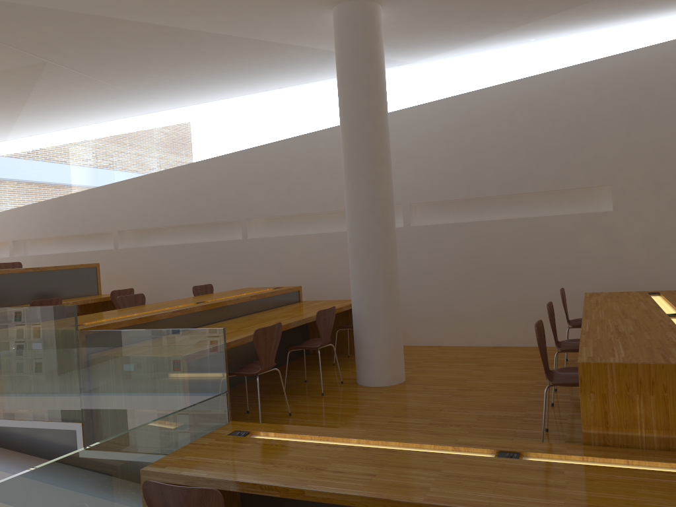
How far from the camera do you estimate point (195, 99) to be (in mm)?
7655

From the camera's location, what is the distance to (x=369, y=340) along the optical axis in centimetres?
496

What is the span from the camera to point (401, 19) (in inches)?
212

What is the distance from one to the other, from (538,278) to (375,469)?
4.22 meters

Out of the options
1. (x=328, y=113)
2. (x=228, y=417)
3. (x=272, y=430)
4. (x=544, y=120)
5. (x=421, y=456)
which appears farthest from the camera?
(x=328, y=113)

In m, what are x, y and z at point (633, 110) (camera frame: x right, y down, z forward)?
(2.92, -1.42, 5.80)

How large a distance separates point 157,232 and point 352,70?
4.66 m

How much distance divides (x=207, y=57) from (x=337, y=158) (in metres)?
1.86

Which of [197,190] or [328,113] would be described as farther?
[197,190]

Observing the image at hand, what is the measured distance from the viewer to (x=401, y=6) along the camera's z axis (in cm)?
510

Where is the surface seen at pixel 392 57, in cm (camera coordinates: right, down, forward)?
(60, -216, 645)

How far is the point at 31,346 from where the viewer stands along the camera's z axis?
391 centimetres

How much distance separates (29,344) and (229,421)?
1.56 metres

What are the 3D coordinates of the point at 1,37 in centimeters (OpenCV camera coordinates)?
(-324, -208, 564)

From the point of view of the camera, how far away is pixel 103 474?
2639 mm

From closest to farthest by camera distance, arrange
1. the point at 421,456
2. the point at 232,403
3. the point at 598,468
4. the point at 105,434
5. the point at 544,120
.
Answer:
the point at 598,468
the point at 421,456
the point at 105,434
the point at 232,403
the point at 544,120

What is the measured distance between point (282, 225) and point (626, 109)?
4182 mm

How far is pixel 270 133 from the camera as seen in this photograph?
7.57m

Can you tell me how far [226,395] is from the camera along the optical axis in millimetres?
3420

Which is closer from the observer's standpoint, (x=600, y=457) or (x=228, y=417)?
(x=600, y=457)

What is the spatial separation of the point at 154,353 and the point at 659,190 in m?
4.93

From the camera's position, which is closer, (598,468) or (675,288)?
(598,468)

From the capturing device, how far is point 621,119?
5.84m
